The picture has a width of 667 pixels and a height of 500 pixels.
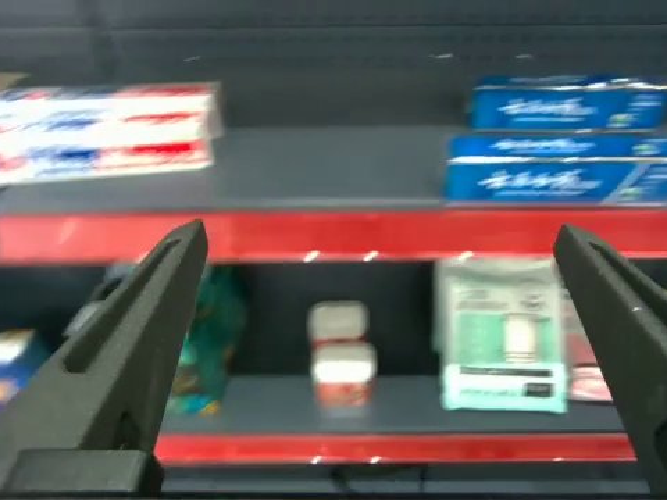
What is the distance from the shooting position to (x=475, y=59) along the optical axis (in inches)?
21.90

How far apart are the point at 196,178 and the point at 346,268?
41.6 cm

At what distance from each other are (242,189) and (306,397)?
0.386 meters

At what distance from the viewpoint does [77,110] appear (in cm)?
41.6

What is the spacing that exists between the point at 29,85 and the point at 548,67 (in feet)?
2.136

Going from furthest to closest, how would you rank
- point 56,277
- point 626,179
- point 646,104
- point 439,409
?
point 56,277
point 439,409
point 646,104
point 626,179

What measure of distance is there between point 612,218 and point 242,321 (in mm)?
558

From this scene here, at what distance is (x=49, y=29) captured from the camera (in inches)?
22.44

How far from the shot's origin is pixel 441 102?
1.651 feet

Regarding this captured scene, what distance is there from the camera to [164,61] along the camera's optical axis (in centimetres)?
56.9

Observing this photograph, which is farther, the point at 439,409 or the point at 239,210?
the point at 439,409

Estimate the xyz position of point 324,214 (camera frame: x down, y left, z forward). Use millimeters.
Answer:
(-28, 7, 364)

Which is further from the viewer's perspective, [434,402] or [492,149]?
[434,402]

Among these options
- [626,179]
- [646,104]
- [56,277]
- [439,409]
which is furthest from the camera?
[56,277]

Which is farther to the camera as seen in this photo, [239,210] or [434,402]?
[434,402]

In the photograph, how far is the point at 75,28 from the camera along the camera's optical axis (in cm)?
56.8

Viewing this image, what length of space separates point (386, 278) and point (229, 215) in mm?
470

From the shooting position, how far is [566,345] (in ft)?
2.260

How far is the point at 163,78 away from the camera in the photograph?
577 mm

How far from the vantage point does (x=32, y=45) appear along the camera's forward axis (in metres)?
0.576

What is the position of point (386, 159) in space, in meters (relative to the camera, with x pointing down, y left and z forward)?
(-0.084, -0.049, 0.420)

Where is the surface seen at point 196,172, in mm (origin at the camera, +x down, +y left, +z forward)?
(-68, 121, 410)

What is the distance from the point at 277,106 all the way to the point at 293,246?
20.7cm
